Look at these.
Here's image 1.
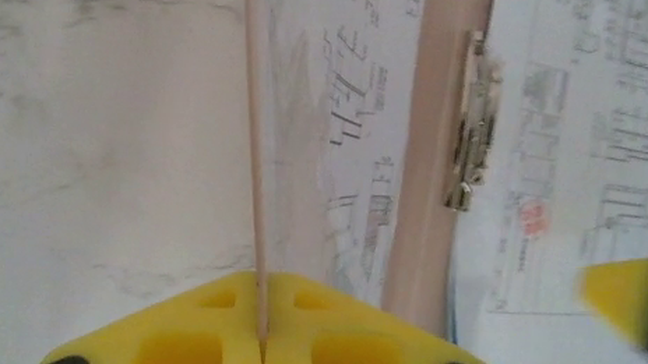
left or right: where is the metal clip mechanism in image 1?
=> right
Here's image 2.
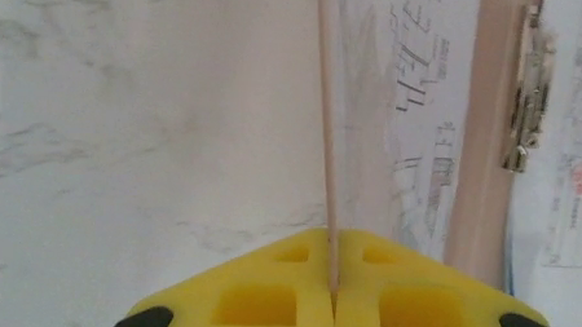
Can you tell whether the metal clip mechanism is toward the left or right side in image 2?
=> right
